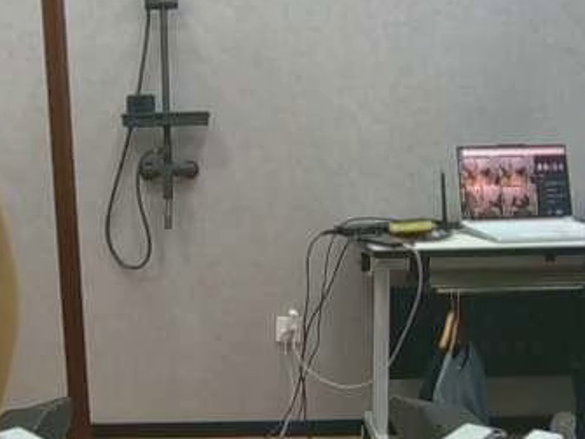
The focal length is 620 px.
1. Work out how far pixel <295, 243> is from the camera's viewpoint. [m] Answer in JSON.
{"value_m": 1.92}
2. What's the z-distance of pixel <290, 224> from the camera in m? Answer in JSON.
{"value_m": 1.91}
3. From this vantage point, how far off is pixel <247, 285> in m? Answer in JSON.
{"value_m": 1.91}
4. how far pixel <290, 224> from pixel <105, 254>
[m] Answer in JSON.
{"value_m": 0.58}
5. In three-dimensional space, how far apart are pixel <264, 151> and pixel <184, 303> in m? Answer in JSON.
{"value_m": 0.53}
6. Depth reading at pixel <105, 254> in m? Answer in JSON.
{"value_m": 1.84}
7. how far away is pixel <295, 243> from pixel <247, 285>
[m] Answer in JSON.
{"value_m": 0.20}
